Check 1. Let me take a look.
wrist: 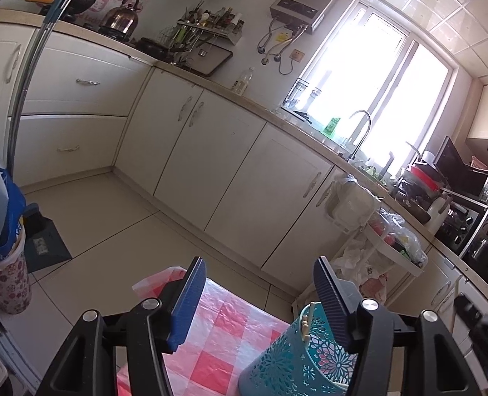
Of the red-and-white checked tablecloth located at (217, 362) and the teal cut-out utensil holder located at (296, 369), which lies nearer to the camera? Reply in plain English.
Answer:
Measured from the camera, the closer of the red-and-white checked tablecloth located at (217, 362) and the teal cut-out utensil holder located at (296, 369) is the teal cut-out utensil holder.
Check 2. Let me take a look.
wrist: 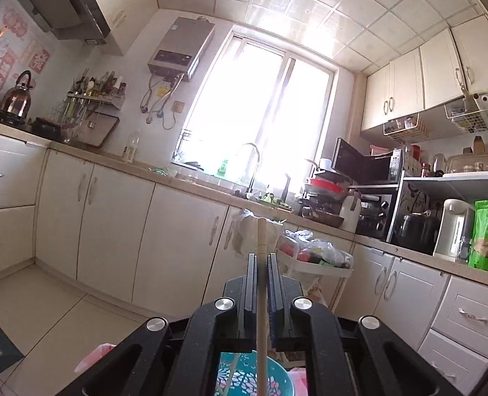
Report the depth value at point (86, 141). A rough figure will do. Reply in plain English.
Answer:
The camera's distance to point (86, 141) comes out to 52 inches.
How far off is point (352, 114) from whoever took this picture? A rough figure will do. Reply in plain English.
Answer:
In camera coordinates, point (352, 114) has a depth of 71 inches.
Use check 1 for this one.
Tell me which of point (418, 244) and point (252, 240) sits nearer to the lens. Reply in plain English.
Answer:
Weighing point (418, 244) against point (252, 240) for camera distance, the nearer is point (418, 244).
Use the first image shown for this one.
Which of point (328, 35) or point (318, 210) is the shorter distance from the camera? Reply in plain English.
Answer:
Between point (328, 35) and point (318, 210), the one that comes first in depth is point (318, 210).
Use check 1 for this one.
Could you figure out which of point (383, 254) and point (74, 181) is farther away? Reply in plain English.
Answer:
For point (383, 254) versus point (74, 181), the deeper object is point (74, 181).
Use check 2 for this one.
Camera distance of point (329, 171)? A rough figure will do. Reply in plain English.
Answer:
The distance from the camera to point (329, 171) is 60 inches.
